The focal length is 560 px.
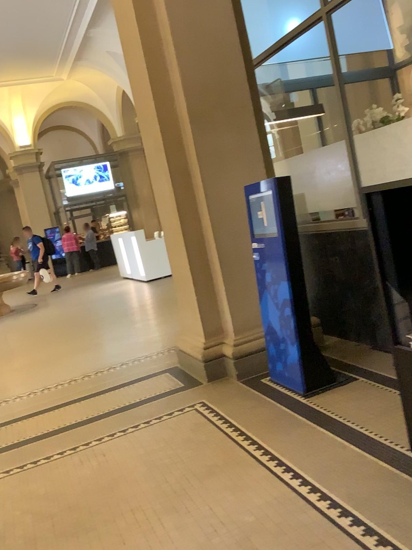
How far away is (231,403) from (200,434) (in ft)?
1.51

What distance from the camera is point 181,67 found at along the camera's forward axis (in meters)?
4.11

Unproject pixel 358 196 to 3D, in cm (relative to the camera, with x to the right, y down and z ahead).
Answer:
(111, -57, 402)

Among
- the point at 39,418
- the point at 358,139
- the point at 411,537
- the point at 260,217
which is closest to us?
the point at 411,537

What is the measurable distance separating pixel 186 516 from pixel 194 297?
2137mm

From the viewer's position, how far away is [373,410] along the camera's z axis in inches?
123

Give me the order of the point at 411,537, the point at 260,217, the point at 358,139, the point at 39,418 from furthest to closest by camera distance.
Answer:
the point at 39,418
the point at 358,139
the point at 260,217
the point at 411,537

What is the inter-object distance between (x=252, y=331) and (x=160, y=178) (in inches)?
55.3

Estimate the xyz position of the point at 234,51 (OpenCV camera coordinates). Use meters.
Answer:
(0.22, -1.72, 4.23)

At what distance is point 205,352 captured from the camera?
444 centimetres

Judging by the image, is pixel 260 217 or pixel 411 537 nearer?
pixel 411 537

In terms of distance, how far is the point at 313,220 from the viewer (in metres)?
4.68

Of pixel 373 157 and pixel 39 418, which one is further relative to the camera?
pixel 39 418

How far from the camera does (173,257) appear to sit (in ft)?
14.8

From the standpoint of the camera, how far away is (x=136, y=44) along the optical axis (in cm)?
432

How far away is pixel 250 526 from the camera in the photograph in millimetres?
2301

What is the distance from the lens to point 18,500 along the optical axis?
304 centimetres

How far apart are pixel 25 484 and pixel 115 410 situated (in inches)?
38.4

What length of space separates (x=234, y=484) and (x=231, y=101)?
2.80 m

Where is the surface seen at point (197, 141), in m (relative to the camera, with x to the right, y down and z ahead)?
(-0.06, -1.00, 4.16)

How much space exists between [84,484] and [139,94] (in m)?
2.85

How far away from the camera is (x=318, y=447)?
2842 millimetres
